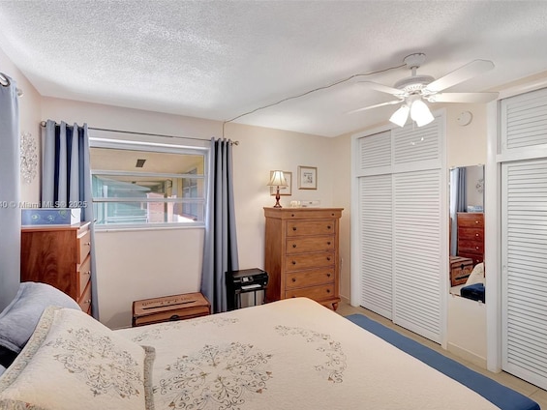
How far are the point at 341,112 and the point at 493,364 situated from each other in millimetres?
2798

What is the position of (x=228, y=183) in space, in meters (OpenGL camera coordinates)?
(-0.56, 0.27, -3.35)

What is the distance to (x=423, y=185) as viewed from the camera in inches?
118

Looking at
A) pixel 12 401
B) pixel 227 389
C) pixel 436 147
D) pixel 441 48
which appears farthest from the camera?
pixel 436 147

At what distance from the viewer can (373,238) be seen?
3652 millimetres

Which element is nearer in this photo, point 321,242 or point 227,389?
point 227,389

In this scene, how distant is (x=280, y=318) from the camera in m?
1.86

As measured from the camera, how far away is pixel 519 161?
228cm

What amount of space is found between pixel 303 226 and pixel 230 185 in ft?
3.42

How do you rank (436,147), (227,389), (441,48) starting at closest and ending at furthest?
(227,389) < (441,48) < (436,147)

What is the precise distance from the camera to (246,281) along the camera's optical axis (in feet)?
10.1

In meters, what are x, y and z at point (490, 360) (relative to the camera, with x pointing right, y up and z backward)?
(1.92, -1.38, -2.38)

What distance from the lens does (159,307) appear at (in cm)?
271

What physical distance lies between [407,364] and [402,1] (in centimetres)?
182

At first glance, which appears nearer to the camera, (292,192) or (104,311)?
(104,311)

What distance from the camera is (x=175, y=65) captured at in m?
2.00

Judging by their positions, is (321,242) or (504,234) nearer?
(504,234)

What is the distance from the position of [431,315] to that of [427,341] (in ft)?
0.93

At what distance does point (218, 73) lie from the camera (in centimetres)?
212

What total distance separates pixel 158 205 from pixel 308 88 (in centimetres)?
218

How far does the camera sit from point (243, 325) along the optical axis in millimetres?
1761

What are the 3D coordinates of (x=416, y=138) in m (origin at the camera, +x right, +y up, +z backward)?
(1.63, 0.75, -3.06)

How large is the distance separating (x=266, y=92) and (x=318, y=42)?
2.88 feet
